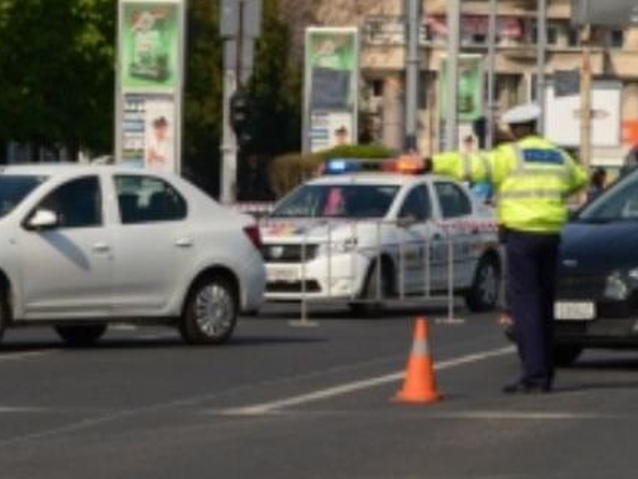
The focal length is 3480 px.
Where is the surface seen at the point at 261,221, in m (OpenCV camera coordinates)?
(-0.64, -0.20, 38.41)

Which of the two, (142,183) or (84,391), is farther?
(142,183)

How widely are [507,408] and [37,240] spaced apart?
8086 millimetres

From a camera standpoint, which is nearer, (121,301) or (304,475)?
(304,475)

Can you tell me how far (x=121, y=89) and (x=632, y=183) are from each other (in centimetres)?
2482

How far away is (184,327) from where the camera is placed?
2908 cm

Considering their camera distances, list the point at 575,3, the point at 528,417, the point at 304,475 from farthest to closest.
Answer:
the point at 575,3, the point at 528,417, the point at 304,475

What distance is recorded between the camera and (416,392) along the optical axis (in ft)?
69.9

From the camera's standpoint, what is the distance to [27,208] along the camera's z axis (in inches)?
1104

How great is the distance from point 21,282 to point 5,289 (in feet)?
0.47

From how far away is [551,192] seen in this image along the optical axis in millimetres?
21619

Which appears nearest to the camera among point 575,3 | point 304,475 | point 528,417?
point 304,475

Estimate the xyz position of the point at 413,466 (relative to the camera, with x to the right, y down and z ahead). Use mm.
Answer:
(445, 1070, 16386)

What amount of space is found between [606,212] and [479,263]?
13192 mm

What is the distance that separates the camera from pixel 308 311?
38.7m

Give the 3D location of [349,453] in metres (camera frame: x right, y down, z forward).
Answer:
(0.15, 1.05, 17.13)

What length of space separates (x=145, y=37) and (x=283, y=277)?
1421 cm

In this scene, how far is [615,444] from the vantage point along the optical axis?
17.8m

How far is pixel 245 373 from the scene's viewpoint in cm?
2478

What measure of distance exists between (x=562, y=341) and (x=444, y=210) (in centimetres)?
1447

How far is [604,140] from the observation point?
73.6 meters

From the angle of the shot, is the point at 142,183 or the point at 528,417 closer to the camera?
the point at 528,417

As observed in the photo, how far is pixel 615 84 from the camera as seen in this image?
72.3 meters
